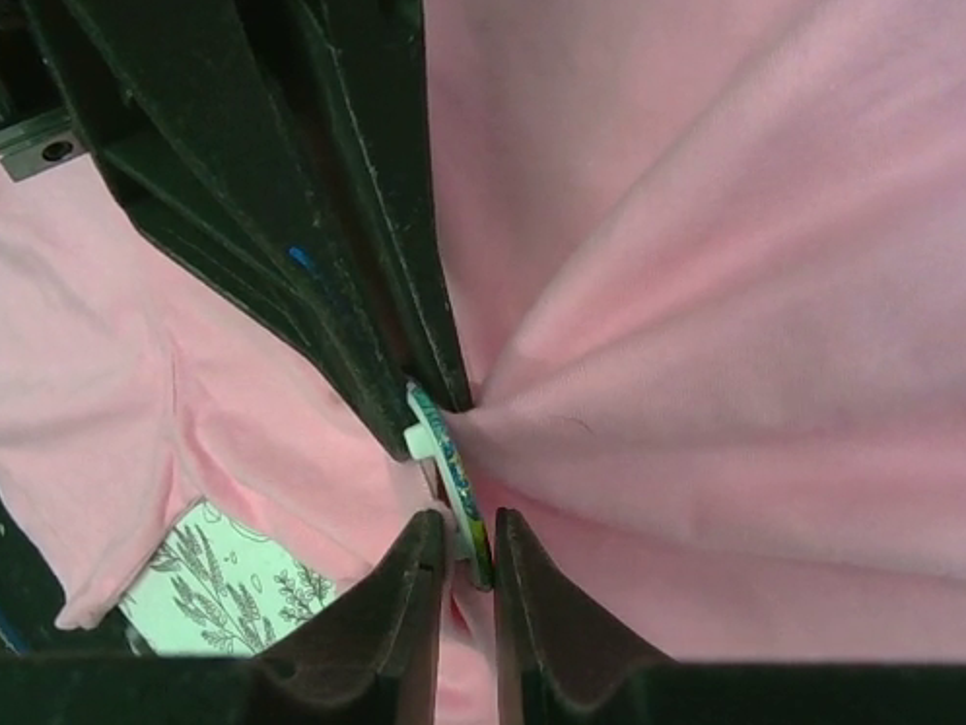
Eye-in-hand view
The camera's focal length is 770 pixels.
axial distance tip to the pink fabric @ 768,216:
6 cm
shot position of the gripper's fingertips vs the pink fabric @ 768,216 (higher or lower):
Lower
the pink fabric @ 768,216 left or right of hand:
Right
